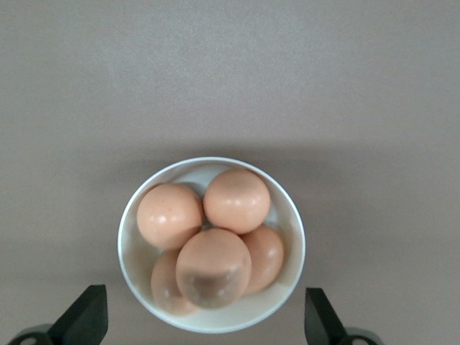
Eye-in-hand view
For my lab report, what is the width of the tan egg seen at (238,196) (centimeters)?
4.2 cm
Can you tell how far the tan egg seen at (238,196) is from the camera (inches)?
8.1 in
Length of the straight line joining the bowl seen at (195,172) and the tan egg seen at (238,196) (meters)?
0.044 m
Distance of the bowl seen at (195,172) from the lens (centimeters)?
23.4 cm
